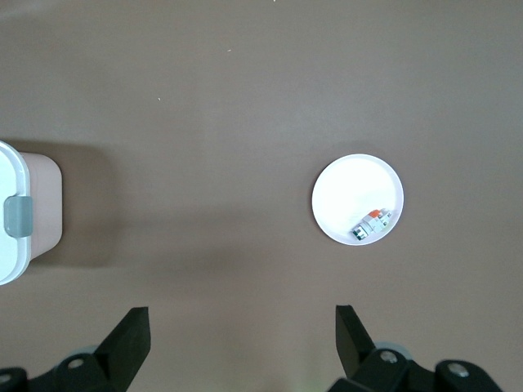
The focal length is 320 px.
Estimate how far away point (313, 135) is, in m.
0.636
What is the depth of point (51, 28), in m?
0.613
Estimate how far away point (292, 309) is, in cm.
67.6
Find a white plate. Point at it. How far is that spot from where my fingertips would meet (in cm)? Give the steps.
Where the fingertips would meet: pixel (242, 312), depth: about 16.4 cm
White plate: pixel (358, 184), depth: about 64.1 cm
Ahead = object depth - fingertip depth = 64.1 - 16.4 = 47.7 cm
Right of the fingertips: about 20.3 cm
Down from the fingertips: about -8.6 cm
Total distance = sqrt(ahead^2 + right^2 + down^2) = sqrt(47.7^2 + 20.3^2 + (-8.6)^2) = 52.5 cm
